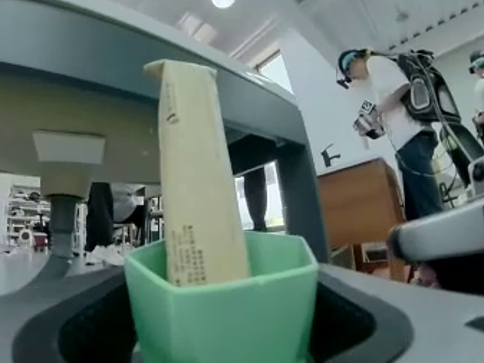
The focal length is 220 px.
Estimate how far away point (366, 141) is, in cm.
315.3
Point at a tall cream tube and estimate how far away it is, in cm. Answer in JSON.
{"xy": [197, 185], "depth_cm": 10.3}
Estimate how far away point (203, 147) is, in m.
0.111
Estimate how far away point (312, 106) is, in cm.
396.4
